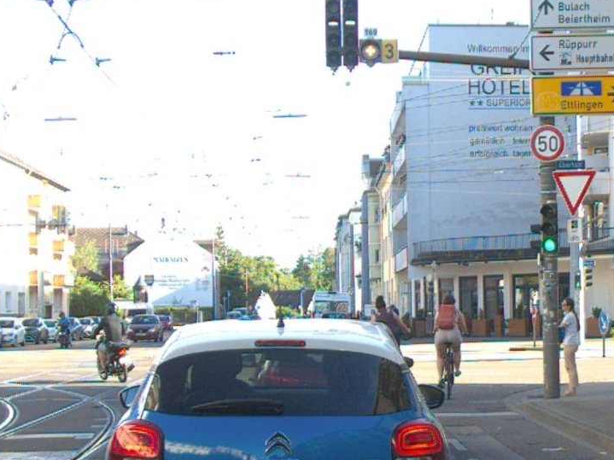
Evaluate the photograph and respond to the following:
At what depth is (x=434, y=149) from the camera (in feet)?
243

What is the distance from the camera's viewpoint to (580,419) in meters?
17.9

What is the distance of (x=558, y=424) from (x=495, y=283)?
53.0 meters

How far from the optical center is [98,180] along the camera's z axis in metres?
41.8

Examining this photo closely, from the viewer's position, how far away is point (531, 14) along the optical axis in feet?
76.3

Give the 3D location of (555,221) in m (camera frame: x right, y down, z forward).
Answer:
(13.41, -0.46, 73.90)

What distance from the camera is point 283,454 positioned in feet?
20.0

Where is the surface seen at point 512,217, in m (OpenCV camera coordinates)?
(11.08, -0.67, 73.87)

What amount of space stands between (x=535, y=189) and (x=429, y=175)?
5.73m

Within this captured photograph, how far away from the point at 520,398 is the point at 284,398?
18.1 meters

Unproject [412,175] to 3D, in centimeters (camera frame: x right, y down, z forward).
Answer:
(570, -281, 7421)

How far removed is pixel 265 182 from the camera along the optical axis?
46.2 m

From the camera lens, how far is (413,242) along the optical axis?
7399cm

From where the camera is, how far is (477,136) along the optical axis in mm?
74098

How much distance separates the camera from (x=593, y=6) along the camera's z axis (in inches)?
911

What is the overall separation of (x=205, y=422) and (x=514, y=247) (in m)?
68.6
